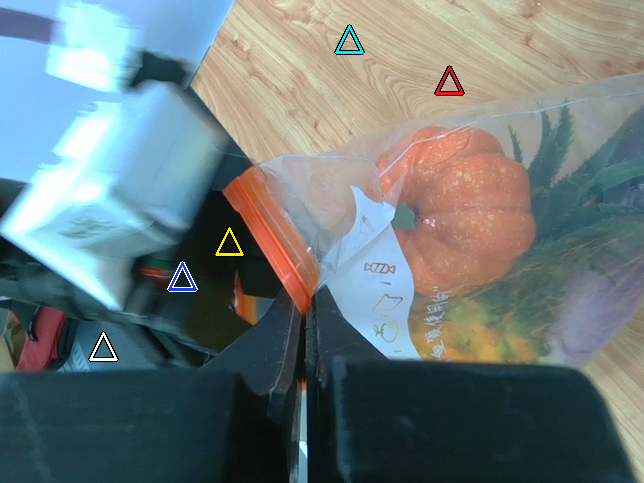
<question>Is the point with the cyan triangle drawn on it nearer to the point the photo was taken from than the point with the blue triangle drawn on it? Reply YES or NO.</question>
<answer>NO</answer>
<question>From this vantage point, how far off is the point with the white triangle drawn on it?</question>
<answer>708 mm</answer>
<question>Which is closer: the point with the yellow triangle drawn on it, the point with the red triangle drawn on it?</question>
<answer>the point with the yellow triangle drawn on it</answer>
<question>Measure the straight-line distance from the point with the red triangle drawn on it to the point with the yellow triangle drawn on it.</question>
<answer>273 mm</answer>
